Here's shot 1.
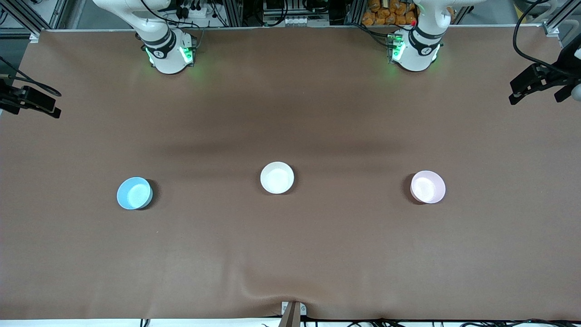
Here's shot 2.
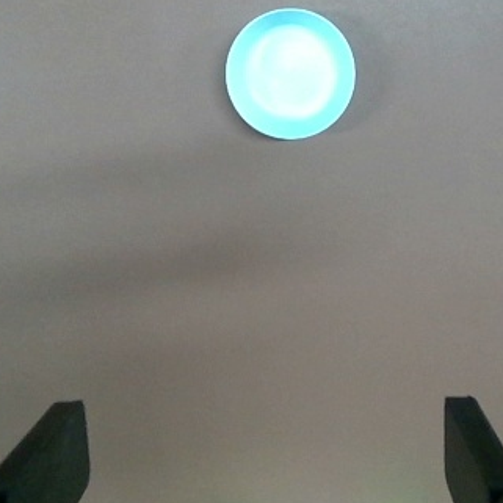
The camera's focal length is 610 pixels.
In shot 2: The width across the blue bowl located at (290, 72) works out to 12.6 cm.
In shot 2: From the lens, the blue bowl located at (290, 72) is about 60.2 cm away.
